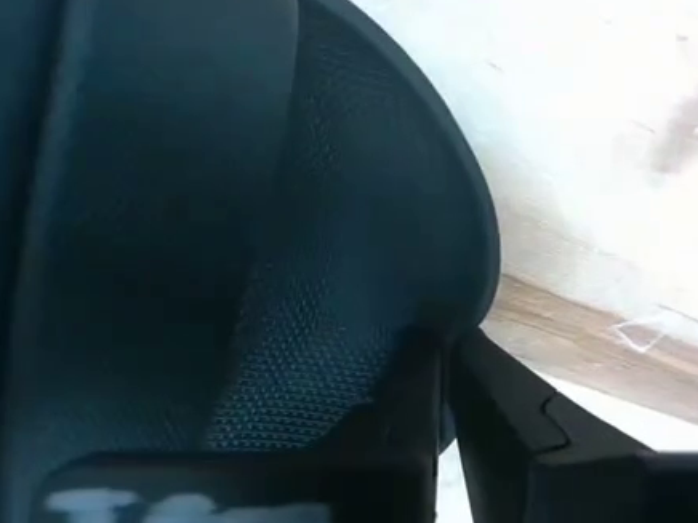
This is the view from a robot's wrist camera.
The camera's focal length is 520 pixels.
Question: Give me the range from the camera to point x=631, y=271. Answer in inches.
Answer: approx. 4.3 inches

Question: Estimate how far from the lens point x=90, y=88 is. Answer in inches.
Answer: approx. 3.5 inches

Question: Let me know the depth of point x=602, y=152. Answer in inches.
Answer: approx. 4.0 inches

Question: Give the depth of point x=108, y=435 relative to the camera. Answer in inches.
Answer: approx. 3.9 inches

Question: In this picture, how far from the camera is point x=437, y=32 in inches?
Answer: approx. 3.7 inches

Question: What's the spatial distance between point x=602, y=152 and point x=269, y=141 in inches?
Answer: approx. 2.6 inches

